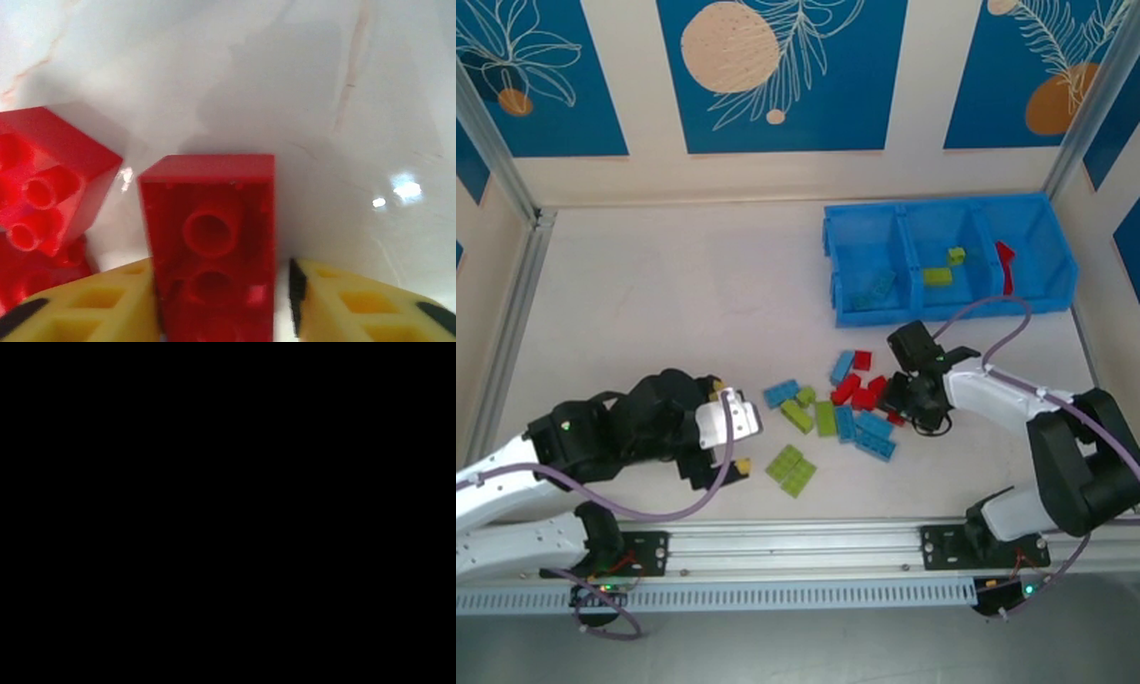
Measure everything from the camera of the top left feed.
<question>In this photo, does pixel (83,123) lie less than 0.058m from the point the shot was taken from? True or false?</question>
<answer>False.</answer>
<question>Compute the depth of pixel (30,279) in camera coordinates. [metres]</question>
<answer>0.080m or so.</answer>
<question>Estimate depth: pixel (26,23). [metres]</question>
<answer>Somewhere near 0.080m.</answer>
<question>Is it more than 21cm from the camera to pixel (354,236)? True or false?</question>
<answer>False.</answer>
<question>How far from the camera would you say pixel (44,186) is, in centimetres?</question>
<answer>Looks like 7.4cm.</answer>
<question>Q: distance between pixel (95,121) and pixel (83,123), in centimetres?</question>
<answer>That's roughly 0.4cm.</answer>
